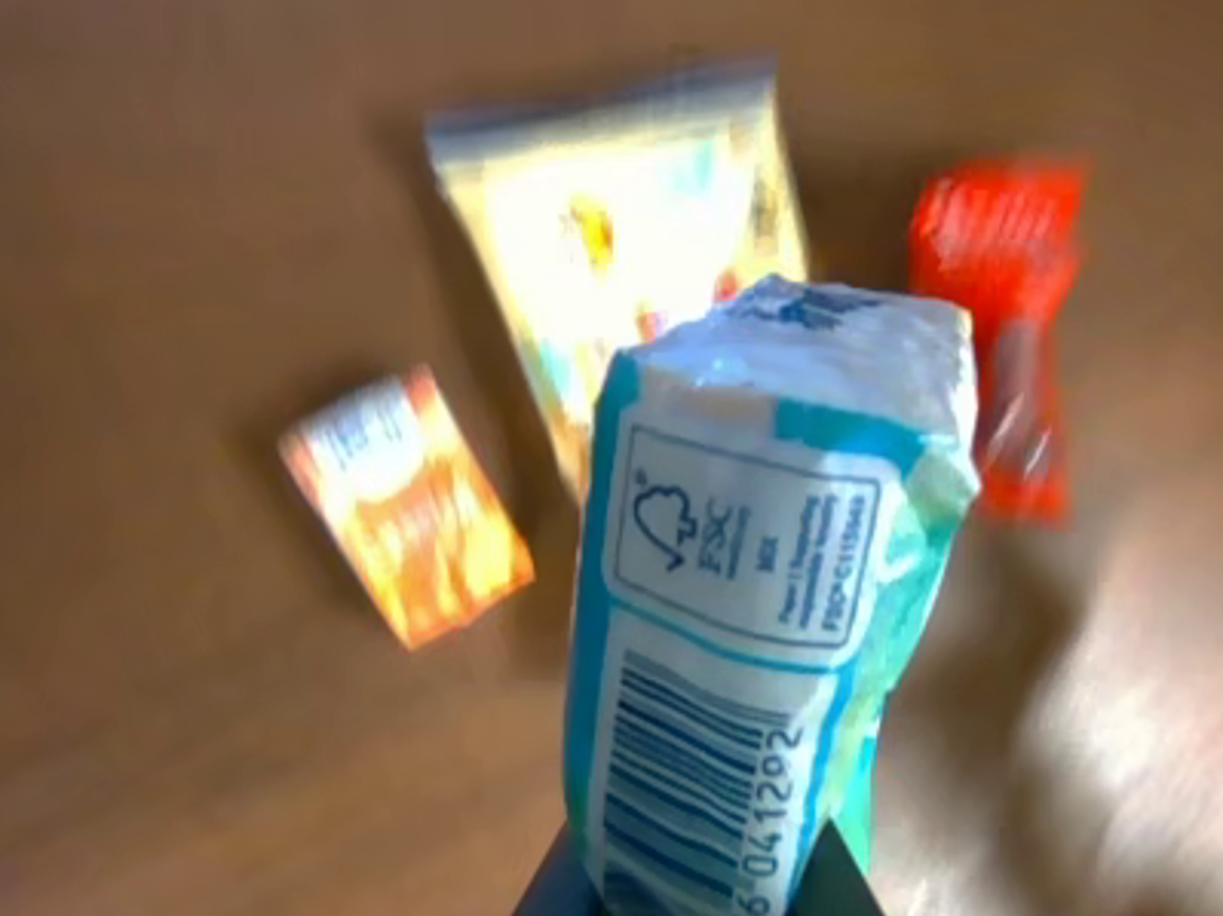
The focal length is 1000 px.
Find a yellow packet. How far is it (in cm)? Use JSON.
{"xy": [381, 464], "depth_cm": 32.9}
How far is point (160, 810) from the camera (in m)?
0.325
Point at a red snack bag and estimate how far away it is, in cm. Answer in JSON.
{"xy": [994, 252], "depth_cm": 39.2}
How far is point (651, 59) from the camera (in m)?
0.399
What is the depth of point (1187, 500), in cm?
49.4
